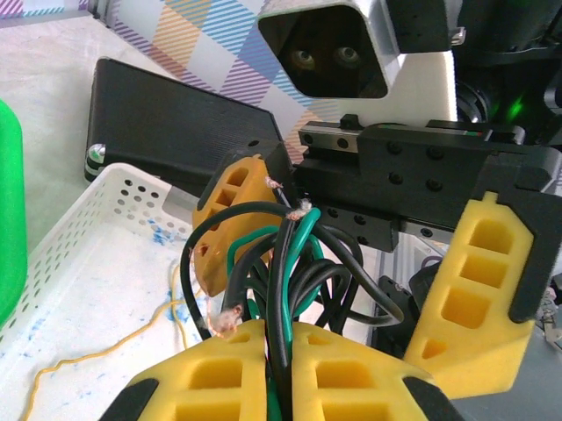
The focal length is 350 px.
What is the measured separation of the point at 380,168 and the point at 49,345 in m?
0.314

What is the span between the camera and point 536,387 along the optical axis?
637 mm

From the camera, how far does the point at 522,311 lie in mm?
86

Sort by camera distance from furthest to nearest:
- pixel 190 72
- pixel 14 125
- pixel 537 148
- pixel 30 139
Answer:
1. pixel 190 72
2. pixel 30 139
3. pixel 14 125
4. pixel 537 148

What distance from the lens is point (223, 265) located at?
146mm

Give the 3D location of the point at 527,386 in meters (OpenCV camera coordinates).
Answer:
(0.456, 0.318, 0.620)

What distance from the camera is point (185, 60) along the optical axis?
729 mm

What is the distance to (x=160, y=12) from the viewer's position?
69.0 centimetres

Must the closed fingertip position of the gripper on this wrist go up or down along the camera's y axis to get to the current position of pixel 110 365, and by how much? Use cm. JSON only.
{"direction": "down", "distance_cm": 10.5}

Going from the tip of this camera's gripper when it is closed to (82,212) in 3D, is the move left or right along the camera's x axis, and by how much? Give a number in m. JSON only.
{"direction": "left", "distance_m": 0.181}

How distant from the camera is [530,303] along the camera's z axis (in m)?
0.087

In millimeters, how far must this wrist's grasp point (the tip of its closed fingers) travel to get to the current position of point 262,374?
28

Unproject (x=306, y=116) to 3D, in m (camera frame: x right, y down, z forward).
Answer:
(0.062, -0.199, 0.718)

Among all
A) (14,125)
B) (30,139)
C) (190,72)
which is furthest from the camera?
(190,72)

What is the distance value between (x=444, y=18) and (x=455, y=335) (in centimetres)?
8.8

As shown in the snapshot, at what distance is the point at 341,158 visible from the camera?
172mm

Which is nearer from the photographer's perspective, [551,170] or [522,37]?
[551,170]

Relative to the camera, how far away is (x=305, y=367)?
0.067m

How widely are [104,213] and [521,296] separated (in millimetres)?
398

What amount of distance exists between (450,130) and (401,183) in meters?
0.028

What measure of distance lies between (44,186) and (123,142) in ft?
0.330

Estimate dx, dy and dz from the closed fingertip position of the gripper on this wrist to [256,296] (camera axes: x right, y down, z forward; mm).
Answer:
(-7, -10, 11)

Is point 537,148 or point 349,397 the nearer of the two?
point 349,397

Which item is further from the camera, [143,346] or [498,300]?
[143,346]

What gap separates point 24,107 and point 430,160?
1.666 ft

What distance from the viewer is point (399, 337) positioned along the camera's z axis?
1.614 feet

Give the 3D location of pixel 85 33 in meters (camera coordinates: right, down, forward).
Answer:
(-0.339, -0.317, 0.607)
